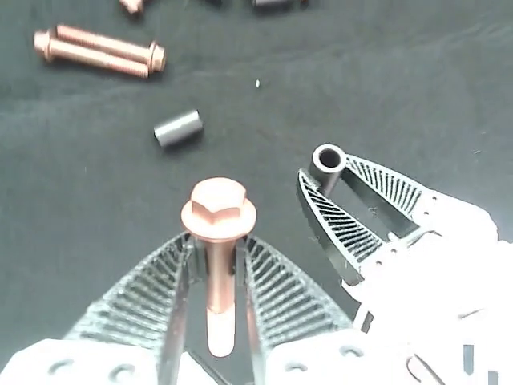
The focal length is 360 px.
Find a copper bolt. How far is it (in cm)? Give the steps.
Pixel: (152, 55)
Opposite edges: (68, 25), (165, 61)
Span in pixels = √((165 - 68)² + (61 - 25)²) = 103 px
True span ≈ 7.7 cm
Depth = focal length × true span / span in pixels = 360 × 7.7 / 103 = 26.9 cm
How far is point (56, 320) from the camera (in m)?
0.275
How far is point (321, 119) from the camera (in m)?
0.304
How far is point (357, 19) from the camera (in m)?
0.305
